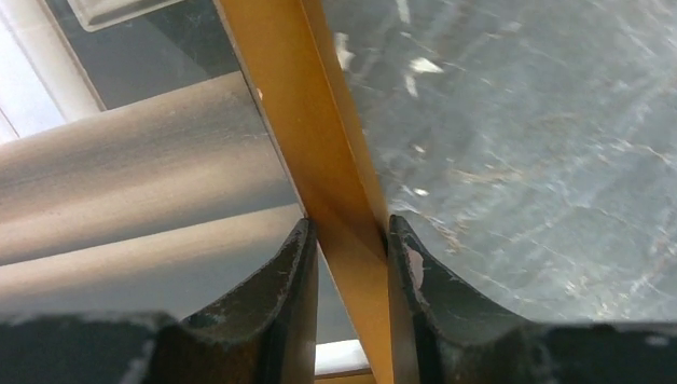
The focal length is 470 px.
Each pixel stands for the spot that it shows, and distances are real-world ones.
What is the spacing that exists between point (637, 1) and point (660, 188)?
0.060 metres

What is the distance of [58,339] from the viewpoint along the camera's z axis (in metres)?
0.035

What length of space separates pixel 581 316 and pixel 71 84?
0.642ft

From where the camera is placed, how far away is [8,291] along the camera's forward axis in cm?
20.7

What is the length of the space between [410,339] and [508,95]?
0.081m

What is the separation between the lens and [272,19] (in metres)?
0.118

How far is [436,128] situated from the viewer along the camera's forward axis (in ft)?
0.464

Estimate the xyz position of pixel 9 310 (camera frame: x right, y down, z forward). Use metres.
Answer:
(-0.144, 0.052, 0.213)

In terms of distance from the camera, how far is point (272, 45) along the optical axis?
0.121 meters

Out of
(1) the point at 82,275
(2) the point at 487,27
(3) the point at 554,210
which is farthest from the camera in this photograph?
(1) the point at 82,275

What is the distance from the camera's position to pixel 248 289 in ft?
0.301

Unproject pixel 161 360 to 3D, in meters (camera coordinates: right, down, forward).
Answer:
(-0.014, 0.013, 0.037)

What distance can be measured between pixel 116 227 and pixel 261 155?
0.222ft

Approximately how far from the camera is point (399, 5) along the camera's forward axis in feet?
0.407

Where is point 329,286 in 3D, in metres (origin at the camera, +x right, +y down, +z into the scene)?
(-0.003, 0.036, 0.181)

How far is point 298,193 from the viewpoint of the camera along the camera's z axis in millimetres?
142

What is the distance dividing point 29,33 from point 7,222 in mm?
81

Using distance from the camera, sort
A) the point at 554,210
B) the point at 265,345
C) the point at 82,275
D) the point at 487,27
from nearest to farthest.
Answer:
the point at 265,345 → the point at 487,27 → the point at 554,210 → the point at 82,275

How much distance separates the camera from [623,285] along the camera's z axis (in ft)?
0.531

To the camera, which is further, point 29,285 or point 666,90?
point 29,285

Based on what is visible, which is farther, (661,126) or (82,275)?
(82,275)
